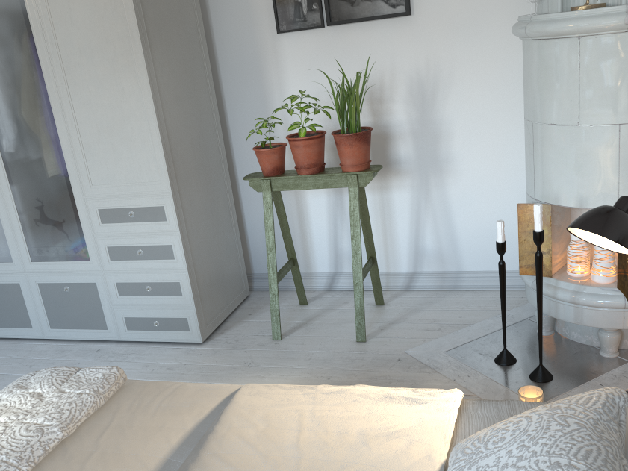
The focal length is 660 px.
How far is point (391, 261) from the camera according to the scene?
3630 mm

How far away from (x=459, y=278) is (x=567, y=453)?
2.56m

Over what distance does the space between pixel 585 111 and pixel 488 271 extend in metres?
1.25

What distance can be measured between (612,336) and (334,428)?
1657 millimetres

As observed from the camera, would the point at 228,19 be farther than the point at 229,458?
Yes

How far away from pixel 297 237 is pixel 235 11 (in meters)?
1.24

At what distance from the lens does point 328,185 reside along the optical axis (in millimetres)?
3059

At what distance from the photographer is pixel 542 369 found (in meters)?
2.55

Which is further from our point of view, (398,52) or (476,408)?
(398,52)

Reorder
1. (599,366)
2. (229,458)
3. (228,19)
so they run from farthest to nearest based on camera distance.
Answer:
(228,19) → (599,366) → (229,458)

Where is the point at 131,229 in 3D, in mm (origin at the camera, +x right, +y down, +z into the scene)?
(-869, -28, 3172)

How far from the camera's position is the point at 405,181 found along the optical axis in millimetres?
3464

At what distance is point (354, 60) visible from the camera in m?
3.35

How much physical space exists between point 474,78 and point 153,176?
62.6 inches

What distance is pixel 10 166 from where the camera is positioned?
5.52 meters

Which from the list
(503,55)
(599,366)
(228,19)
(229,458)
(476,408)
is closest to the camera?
(229,458)

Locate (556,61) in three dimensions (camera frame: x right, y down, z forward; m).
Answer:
(0.89, -0.64, 2.43)

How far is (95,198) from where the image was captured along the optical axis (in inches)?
125

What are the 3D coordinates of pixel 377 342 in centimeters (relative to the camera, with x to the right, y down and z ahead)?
(29, 50, 306)

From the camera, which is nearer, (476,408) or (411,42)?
(476,408)

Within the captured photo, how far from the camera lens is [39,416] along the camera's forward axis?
5.24ft

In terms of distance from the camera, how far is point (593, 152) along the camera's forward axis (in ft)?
7.96

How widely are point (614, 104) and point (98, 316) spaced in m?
2.57
